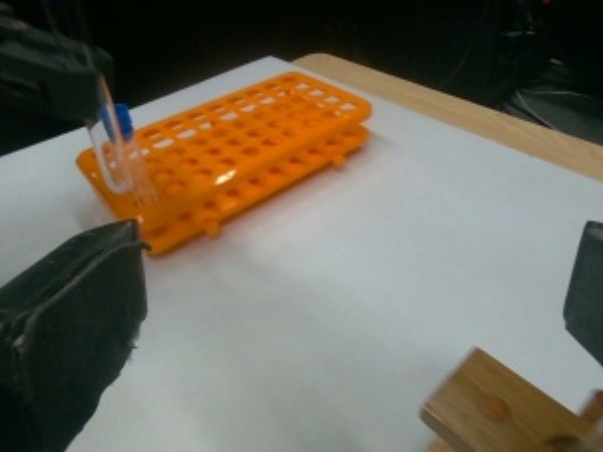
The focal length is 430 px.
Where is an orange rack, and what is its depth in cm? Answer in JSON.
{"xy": [227, 152], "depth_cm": 35.3}
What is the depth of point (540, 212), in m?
0.35
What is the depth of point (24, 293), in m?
0.06
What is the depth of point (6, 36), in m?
0.19
